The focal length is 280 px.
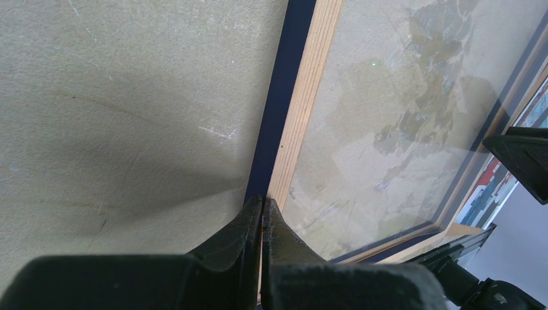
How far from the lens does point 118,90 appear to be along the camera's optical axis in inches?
4.05

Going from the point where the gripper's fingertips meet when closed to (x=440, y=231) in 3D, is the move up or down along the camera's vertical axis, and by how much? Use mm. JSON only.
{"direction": "down", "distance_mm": 81}

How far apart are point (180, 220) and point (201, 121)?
5.6cm

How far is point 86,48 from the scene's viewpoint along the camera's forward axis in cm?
9.2

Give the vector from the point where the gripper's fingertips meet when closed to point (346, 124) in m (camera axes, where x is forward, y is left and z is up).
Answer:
(0.037, -0.054, 0.046)

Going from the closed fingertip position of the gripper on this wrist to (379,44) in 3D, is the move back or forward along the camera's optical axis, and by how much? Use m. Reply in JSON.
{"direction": "forward", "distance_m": 0.020}

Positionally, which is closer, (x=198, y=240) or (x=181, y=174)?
(x=181, y=174)

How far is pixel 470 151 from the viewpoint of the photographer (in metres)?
0.345

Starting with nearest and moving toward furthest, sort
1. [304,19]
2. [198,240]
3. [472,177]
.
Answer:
[304,19]
[198,240]
[472,177]

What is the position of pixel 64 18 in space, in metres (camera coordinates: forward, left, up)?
(0.086, 0.067, 0.044)

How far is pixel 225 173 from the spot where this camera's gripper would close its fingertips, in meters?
0.025

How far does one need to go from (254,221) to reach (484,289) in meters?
0.537

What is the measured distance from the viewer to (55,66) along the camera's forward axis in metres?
0.090

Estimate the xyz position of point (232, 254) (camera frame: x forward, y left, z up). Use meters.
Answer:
(0.076, 0.013, -0.027)

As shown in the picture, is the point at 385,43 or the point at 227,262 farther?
the point at 385,43

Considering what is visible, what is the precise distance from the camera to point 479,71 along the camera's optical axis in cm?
25.9

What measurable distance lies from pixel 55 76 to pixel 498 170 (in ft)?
1.895

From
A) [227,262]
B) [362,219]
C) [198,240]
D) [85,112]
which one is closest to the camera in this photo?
[227,262]

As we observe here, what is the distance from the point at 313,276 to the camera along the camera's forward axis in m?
0.032

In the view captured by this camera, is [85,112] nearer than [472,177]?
Yes

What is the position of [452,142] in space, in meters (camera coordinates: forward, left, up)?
(0.299, -0.189, 0.016)

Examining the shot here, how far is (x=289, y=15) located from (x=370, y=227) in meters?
0.225

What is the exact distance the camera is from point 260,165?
0.499ft

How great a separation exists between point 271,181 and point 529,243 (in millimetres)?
796

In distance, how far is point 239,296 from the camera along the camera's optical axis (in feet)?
0.206

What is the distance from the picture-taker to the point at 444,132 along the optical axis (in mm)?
279

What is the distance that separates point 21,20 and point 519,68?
1.379 feet
